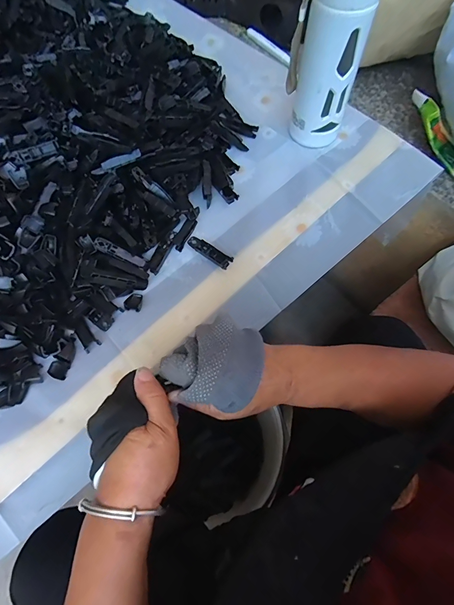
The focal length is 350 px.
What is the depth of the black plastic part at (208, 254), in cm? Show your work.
Edge pixels: (188, 240), (229, 264)
True span ≈ 6.0 cm
Apparent span = sqrt((229 - 188)^2 + (264 - 240)^2) = 48 px
Depth = focal length * true span / apparent span = 350 * 6.0 / 48 = 43.8 cm
